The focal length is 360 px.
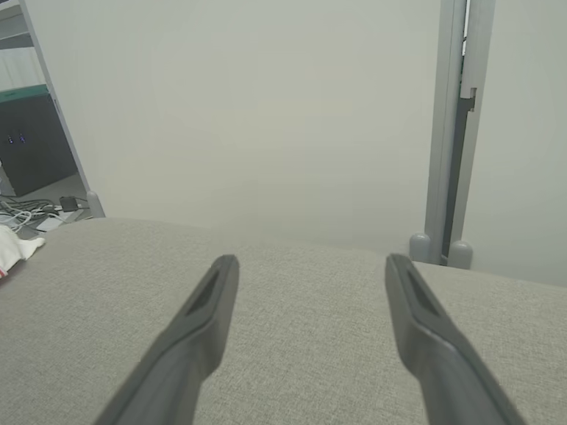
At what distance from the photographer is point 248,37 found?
706 mm

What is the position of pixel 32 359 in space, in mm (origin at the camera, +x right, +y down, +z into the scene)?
(-202, 118, 294)

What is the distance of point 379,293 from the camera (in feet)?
1.075

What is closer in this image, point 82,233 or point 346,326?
point 346,326

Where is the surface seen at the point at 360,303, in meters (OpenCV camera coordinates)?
(0.068, 0.080, 0.314)

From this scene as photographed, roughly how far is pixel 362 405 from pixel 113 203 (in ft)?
3.507

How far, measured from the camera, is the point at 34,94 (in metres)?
1.963

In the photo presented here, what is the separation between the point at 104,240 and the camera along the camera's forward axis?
0.513 m

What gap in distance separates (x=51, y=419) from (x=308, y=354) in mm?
176

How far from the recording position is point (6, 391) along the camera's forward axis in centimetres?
26.4

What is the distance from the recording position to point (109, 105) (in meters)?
0.954

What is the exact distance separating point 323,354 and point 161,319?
0.491 feet

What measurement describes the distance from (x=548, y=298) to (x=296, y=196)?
1.776 feet

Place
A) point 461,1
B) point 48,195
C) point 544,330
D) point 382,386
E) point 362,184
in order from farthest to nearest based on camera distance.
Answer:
point 48,195
point 362,184
point 461,1
point 544,330
point 382,386

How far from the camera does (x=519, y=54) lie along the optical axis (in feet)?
1.637

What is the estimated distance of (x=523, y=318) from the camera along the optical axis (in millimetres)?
278

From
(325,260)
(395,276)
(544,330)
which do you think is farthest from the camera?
(325,260)

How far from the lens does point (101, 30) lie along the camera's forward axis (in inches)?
34.19

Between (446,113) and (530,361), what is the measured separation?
45.2 centimetres

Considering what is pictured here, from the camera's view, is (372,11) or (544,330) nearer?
(544,330)

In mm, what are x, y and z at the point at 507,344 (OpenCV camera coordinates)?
(166, 97, 252)

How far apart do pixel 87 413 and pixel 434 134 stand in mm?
597

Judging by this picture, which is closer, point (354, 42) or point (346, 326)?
point (346, 326)
